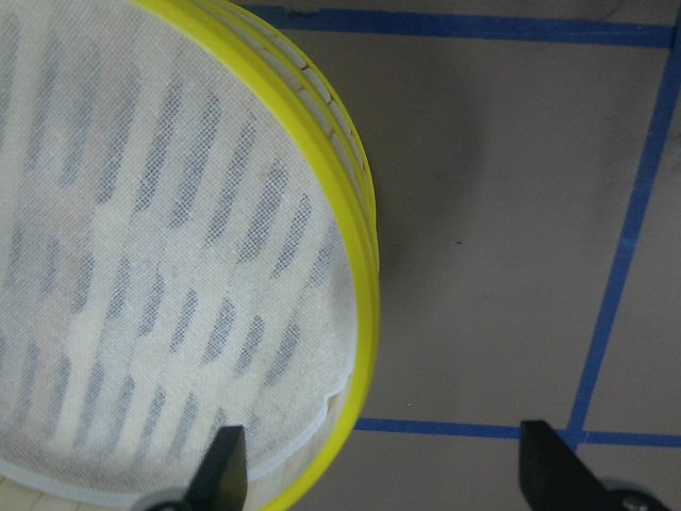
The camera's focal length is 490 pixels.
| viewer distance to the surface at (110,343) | 20 cm. |
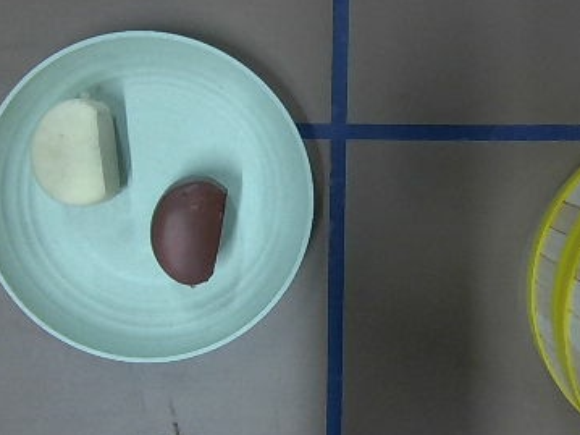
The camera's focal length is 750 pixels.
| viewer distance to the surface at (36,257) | 48 cm. |
